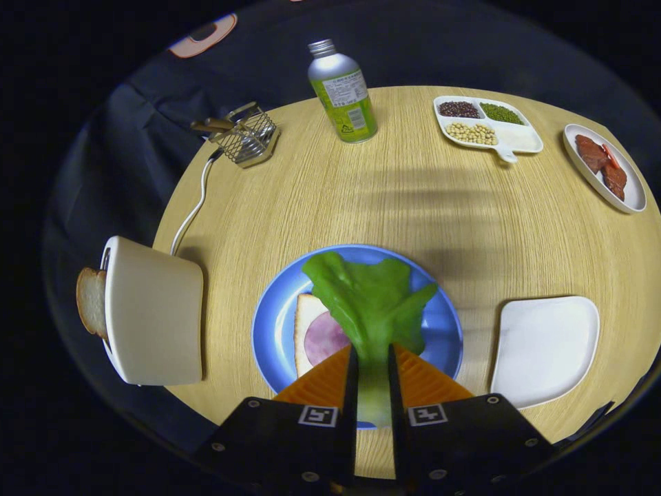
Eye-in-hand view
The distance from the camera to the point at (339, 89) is 202 mm.
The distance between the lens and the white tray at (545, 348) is 123 mm.
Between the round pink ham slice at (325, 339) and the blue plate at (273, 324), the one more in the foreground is the round pink ham slice.
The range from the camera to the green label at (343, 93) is 208 mm.
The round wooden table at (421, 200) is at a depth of 236 mm.
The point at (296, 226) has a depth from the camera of 286 mm.
